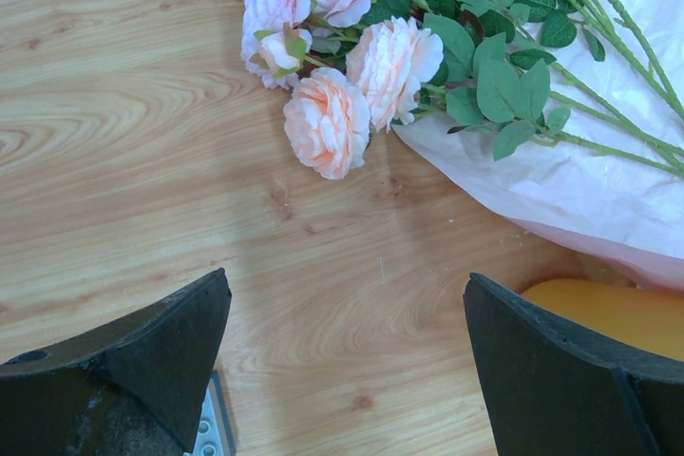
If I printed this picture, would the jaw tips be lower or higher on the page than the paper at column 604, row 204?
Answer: lower
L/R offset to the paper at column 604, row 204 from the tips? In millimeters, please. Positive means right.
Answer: 225
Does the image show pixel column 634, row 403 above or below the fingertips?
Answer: below
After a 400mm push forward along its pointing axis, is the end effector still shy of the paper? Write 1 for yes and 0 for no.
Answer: 0
